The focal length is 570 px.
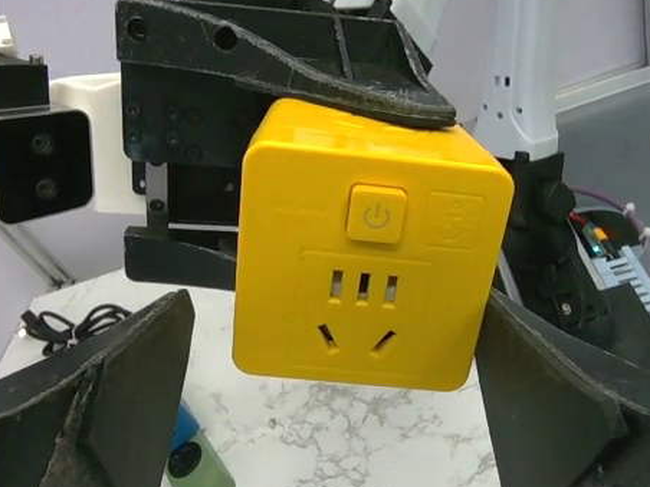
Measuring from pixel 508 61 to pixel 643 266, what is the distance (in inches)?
9.72

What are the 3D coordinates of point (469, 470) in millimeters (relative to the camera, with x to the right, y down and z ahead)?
(120, 189, 468)

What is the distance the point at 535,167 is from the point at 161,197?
0.357 metres

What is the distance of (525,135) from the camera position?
47.5 cm

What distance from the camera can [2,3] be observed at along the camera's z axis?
717 mm

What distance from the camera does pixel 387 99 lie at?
146 mm

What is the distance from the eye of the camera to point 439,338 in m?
0.134

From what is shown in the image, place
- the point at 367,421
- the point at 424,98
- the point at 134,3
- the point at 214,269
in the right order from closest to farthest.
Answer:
the point at 424,98 < the point at 134,3 < the point at 214,269 < the point at 367,421

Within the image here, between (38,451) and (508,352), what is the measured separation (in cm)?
8.7

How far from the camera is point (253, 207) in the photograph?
0.394ft

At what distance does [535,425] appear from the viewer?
0.332 ft

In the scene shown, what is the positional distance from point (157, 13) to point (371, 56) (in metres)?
0.075

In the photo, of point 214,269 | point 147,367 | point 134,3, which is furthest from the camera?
point 214,269

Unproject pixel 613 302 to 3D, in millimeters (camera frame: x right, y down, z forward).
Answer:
(270, 55, 521)

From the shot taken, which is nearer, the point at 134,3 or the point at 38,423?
the point at 38,423

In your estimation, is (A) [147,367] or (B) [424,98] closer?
(A) [147,367]

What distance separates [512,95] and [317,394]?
13.65 inches

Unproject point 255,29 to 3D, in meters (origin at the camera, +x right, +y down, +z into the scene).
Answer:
(-0.025, -0.076, 0.199)

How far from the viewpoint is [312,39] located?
0.201 meters

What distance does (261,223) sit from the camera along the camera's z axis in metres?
0.122

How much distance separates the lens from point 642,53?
758 millimetres

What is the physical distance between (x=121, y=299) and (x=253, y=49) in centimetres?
75.4

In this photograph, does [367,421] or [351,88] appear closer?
[351,88]
